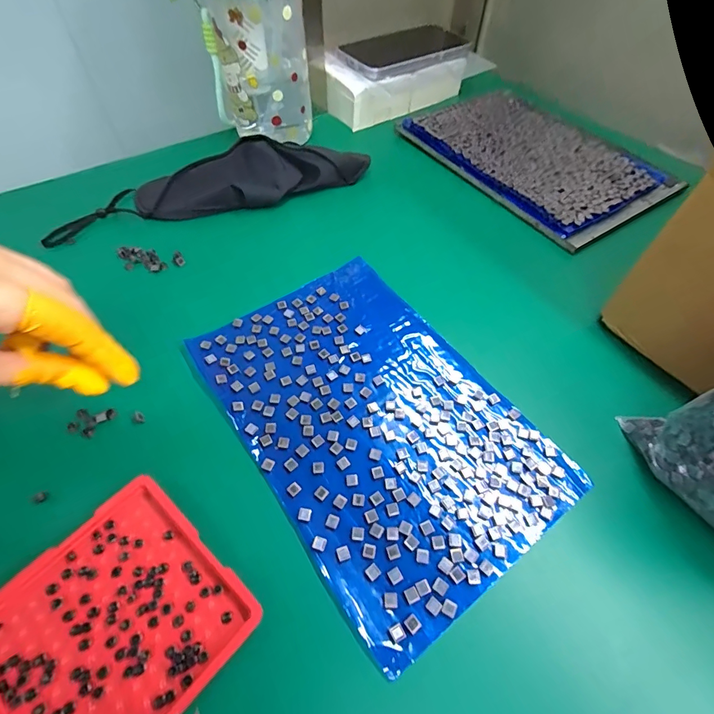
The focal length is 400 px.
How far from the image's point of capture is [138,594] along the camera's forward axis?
193mm

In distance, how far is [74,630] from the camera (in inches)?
7.28

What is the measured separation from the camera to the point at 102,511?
0.688ft

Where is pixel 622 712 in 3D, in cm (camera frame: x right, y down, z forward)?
(15.1, 20.2, 22.9)

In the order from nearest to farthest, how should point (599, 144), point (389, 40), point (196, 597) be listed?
point (196, 597), point (599, 144), point (389, 40)

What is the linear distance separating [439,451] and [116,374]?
0.184 metres

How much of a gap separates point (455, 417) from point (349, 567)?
105 mm

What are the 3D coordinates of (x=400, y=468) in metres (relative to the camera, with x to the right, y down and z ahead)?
(0.025, 0.064, 0.232)

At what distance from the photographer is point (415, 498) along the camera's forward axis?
0.726 feet

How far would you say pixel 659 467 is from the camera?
0.219 metres

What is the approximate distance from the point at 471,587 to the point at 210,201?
34.9 centimetres

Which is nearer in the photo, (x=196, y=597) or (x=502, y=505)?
(x=196, y=597)

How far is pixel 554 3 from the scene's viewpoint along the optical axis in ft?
1.758

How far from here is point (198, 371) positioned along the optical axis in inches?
10.43

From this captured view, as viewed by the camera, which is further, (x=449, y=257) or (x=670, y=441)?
(x=449, y=257)

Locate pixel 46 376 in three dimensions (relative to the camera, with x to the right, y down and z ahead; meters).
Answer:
(-0.152, 0.010, 0.197)

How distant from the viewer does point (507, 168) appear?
1.294 ft

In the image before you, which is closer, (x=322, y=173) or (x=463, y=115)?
(x=322, y=173)

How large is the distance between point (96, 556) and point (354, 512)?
0.132 metres

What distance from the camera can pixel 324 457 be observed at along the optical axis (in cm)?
23.4

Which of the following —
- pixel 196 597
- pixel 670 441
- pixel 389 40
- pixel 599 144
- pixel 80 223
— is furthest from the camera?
pixel 389 40

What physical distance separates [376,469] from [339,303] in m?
0.129

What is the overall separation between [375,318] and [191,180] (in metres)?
0.214
